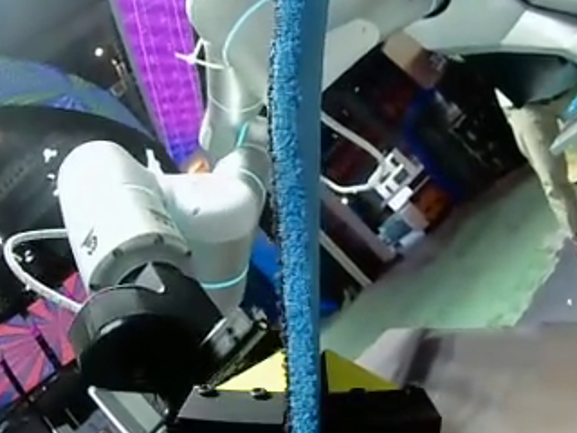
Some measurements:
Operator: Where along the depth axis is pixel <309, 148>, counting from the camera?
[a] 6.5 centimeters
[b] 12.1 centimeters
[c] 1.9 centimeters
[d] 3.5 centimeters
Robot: [a] 6.5 centimeters
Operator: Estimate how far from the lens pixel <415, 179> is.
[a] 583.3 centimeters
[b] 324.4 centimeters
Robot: [a] 583.3 centimeters
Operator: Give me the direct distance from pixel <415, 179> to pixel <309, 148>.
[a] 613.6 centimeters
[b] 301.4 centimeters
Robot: [a] 613.6 centimeters
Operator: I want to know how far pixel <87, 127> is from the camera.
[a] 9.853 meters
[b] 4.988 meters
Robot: [b] 4.988 meters
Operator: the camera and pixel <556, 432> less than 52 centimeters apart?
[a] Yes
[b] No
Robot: [a] Yes
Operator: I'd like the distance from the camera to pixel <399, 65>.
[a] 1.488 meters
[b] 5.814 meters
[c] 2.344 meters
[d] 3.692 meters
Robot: [b] 5.814 meters
